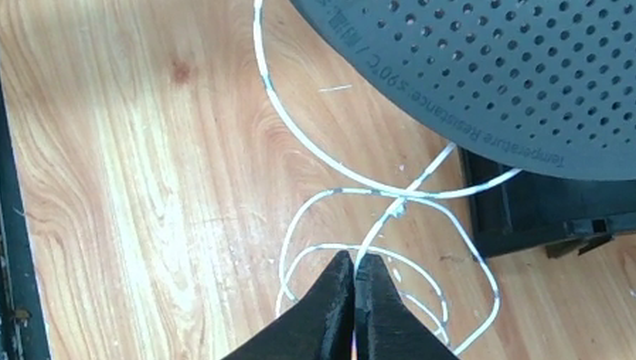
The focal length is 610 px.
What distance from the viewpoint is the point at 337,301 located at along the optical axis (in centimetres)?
11.0

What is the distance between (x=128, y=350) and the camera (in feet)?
1.229

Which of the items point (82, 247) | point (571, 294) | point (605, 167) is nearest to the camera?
point (605, 167)

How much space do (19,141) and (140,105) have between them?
8.0cm

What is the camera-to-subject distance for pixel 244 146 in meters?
0.408

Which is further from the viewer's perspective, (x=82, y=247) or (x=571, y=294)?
(x=82, y=247)

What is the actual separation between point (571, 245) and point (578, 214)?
59mm

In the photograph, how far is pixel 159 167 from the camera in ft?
1.334

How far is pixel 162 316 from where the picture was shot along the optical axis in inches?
14.94

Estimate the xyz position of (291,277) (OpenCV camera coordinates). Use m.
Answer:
(-0.016, 0.060, 0.382)

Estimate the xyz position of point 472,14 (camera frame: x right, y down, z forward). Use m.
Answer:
(0.034, -0.036, 0.129)

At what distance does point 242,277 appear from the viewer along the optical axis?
1.258 ft

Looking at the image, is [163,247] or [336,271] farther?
[163,247]

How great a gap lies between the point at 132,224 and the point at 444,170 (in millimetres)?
201

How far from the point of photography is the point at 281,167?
403 millimetres

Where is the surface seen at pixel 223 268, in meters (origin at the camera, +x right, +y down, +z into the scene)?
(-0.057, 0.055, 0.386)

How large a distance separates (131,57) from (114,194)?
3.81 inches

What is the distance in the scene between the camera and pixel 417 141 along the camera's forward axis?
0.404 meters

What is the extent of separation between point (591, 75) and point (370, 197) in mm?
261

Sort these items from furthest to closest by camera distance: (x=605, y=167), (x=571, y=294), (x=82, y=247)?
(x=82, y=247) > (x=571, y=294) > (x=605, y=167)

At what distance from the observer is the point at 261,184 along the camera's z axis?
400mm

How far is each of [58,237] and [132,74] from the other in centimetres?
11.7

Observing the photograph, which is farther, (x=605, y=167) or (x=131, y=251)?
(x=131, y=251)
